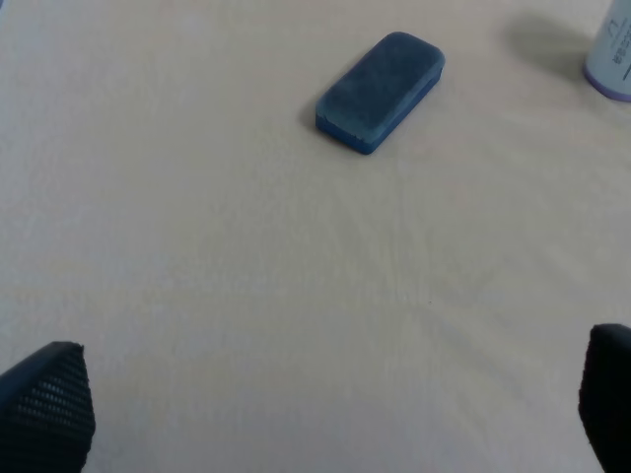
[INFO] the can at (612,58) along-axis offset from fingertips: 38 cm
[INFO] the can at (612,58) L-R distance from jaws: right: 23 cm
